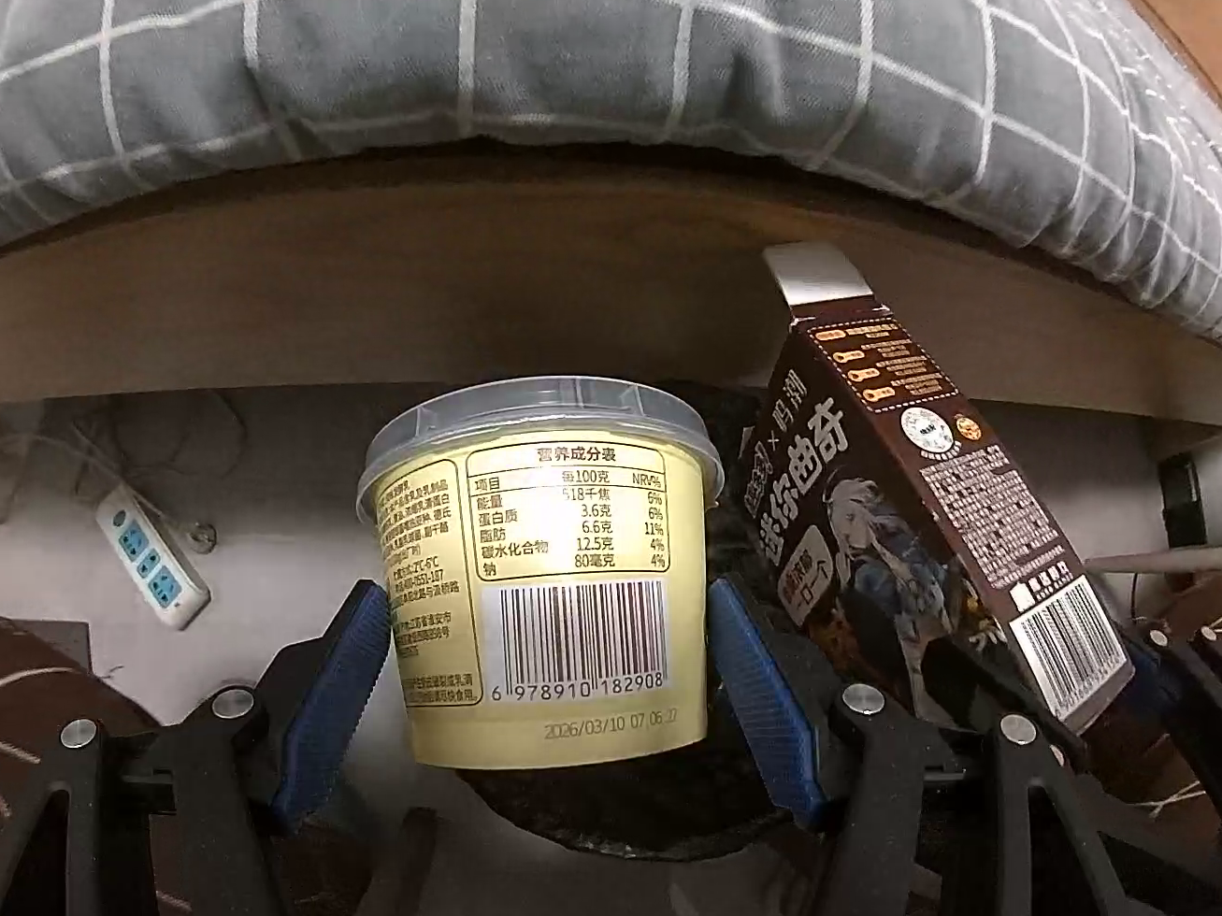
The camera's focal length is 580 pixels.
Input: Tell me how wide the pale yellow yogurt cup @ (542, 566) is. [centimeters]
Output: Approx. 6.4 cm.
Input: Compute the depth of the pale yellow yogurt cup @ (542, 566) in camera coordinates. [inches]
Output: Approx. 3.8 in.
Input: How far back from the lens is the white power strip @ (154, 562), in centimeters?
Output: Approx. 49.1 cm.
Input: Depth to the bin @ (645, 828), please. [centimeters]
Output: Approx. 27.5 cm.
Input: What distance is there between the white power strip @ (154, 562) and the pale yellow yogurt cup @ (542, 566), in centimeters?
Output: Approx. 57.3 cm.
